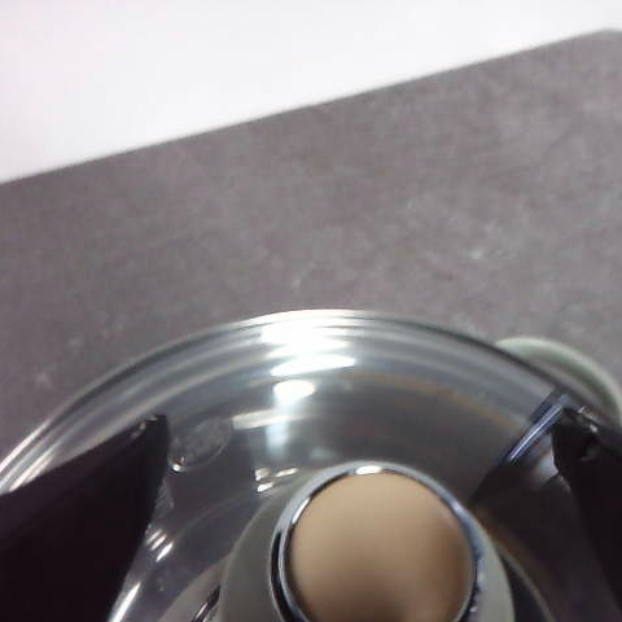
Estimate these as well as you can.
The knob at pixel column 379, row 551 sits 0.027 m from the gripper's fingertips.
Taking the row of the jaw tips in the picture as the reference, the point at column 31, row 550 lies below it.
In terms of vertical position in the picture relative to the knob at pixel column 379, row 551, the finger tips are further up.
